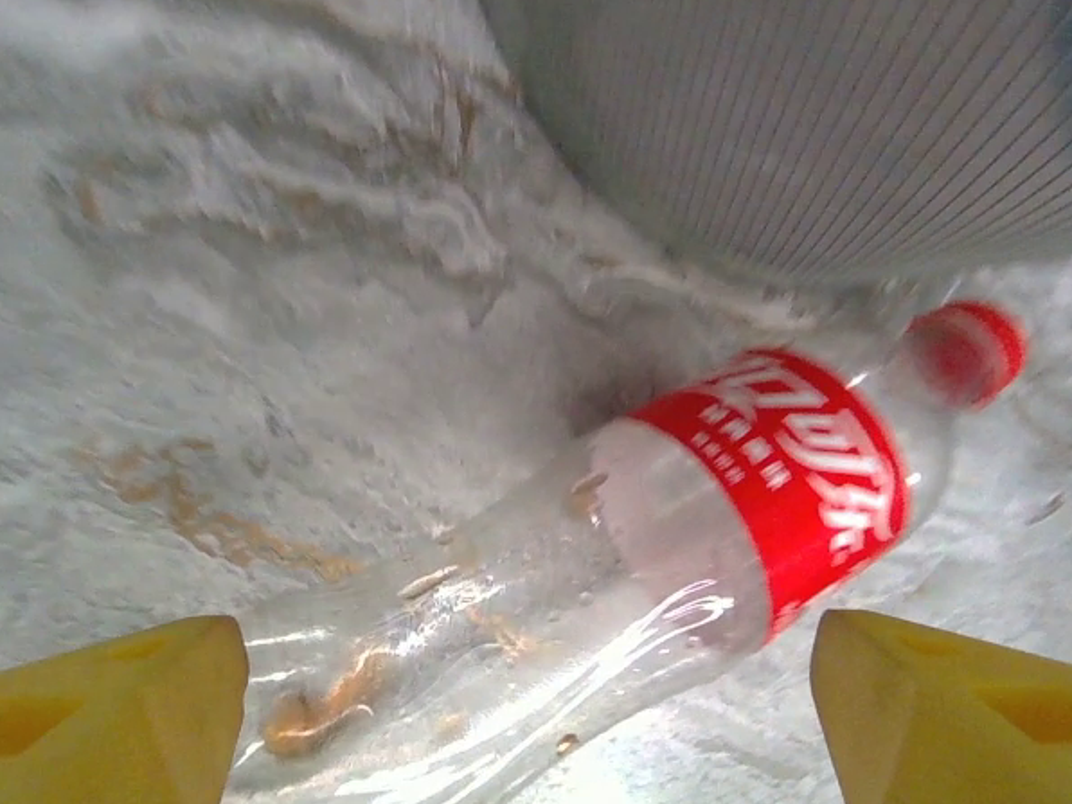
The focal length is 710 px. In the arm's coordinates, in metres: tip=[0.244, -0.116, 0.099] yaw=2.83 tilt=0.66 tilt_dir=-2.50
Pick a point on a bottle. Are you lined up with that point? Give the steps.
Bottle: pixel (382, 709)
Spot straight below the gripper: (380, 559)
Gap right in the picture ≈ 0.000 m
Gap up in the picture ≈ -0.036 m
Picture right, in the arm's axes = (cos(yaw), sin(yaw)) = (cos(2.83), sin(2.83)) = (-0.952, 0.307)
Picture up, in the arm's axes = (-sin(yaw), cos(yaw)) = (-0.307, -0.952)
Move = gap right × picture right + gap up × picture up = 0.000 × (-0.952, 0.307) + (-0.036) × (-0.307, -0.952) = (0.011, 0.034) m
Goal = tip + move = (0.244, -0.116) + (0.011, 0.034) = (0.255, -0.082) m
Length of the move = √(0.011² + 0.034²) = 0.036 m
Lined up (within 0.02 m)? 0.036 ≥ 0.02, so no
